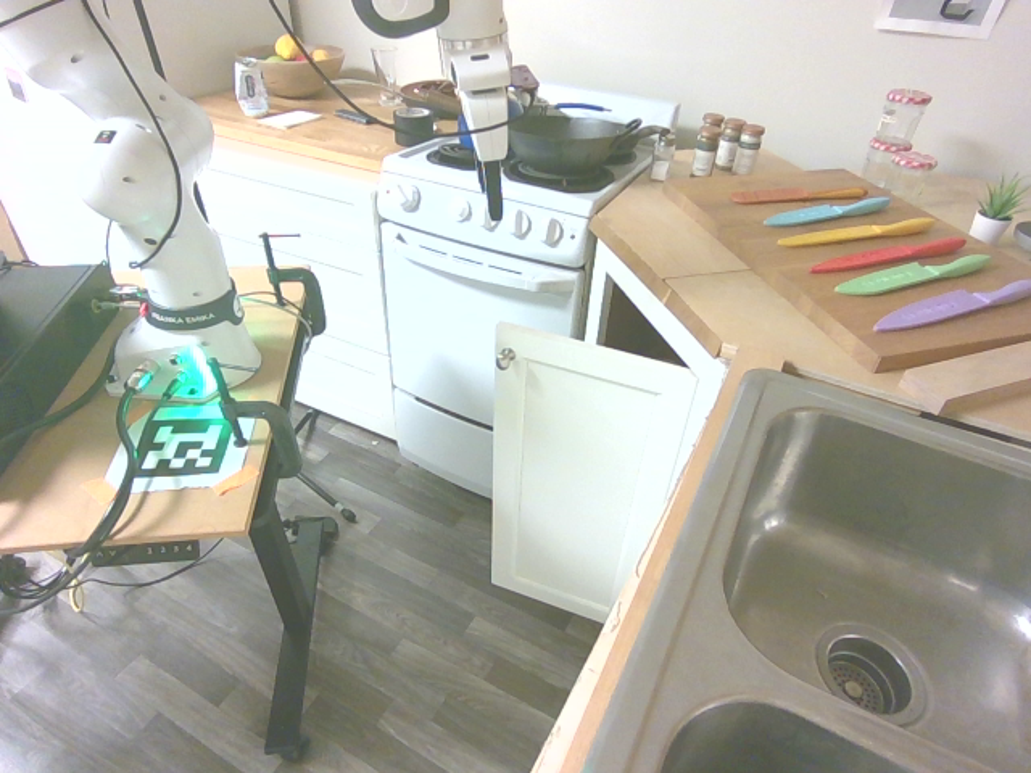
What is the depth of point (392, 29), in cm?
71.7
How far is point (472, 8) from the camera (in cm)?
72.5
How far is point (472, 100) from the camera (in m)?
0.741
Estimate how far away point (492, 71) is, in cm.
72.9
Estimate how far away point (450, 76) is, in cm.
77.0
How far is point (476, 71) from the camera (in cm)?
72.9
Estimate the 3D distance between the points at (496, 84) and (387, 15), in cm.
14.0
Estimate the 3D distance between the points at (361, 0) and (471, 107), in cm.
15.9
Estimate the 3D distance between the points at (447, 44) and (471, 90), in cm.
7.1
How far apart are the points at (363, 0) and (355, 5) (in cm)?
1.5
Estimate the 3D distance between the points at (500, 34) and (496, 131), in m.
0.113
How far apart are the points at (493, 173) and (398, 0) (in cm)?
22.1
